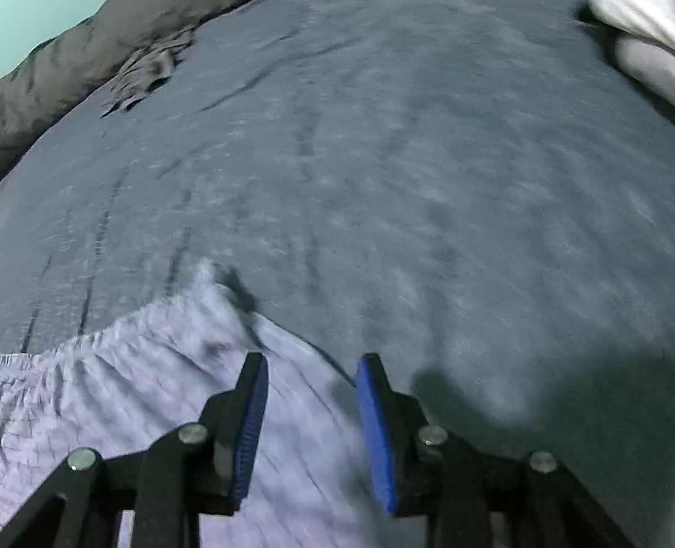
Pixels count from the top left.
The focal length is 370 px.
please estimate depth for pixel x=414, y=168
It's 206 millimetres away.
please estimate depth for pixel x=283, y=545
Looks like 128 millimetres.
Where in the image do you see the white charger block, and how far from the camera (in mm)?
I'd need a view that shows the white charger block, and this one doesn't.
